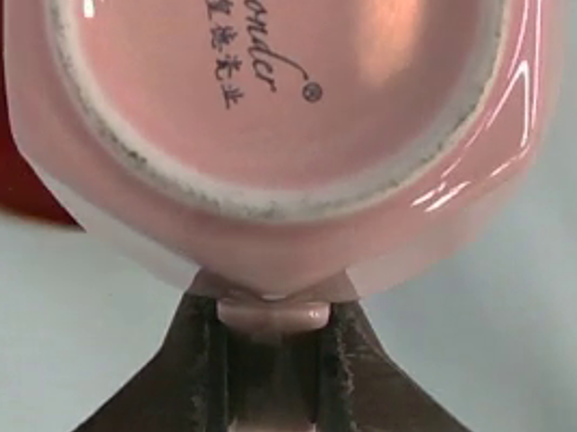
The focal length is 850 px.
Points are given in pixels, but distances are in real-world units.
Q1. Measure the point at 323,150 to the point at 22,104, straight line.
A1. About 0.03 meters.

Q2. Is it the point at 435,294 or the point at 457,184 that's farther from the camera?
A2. The point at 435,294.

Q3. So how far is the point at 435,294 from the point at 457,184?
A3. About 0.41 meters.

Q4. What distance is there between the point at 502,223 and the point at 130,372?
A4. About 0.24 meters.

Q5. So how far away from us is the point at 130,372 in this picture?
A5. About 0.42 meters.

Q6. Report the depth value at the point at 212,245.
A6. About 0.10 meters.

